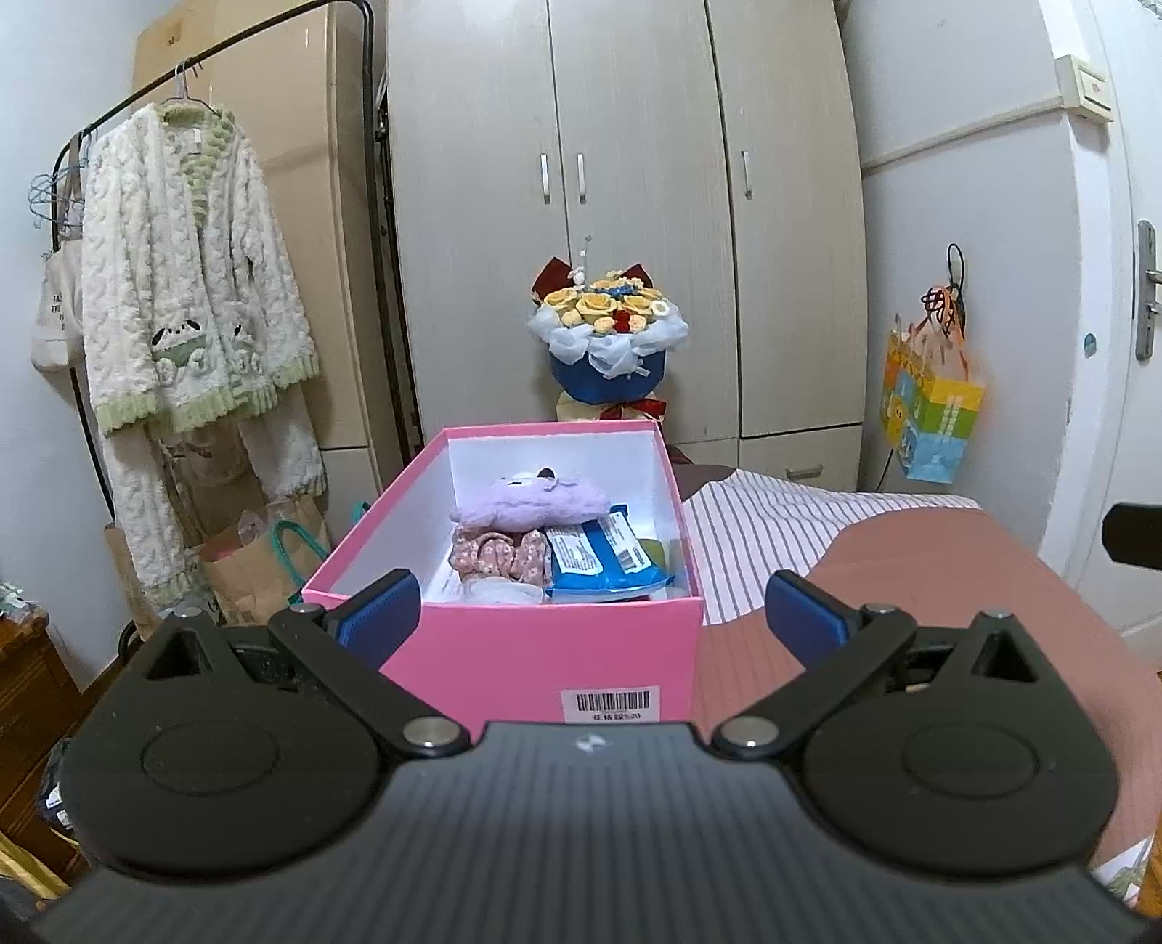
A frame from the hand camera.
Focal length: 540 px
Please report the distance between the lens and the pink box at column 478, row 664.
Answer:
24.9 cm
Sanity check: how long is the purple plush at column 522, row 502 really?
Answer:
10.9 cm
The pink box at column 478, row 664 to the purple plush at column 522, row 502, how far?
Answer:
15.1 cm
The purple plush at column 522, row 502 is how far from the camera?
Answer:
38.4 cm
